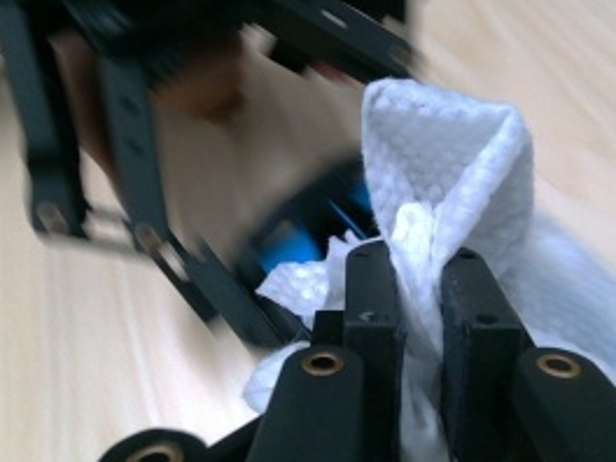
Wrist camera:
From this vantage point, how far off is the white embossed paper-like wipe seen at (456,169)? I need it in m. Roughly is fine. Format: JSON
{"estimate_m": 0.10}
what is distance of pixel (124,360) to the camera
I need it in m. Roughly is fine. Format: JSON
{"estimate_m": 0.17}
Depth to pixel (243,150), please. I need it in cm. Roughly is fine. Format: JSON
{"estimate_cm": 21}
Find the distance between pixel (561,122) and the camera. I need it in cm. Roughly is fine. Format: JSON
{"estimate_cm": 18}
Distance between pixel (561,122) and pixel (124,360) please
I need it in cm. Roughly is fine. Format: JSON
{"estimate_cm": 17}
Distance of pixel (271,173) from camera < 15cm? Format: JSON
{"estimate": false}
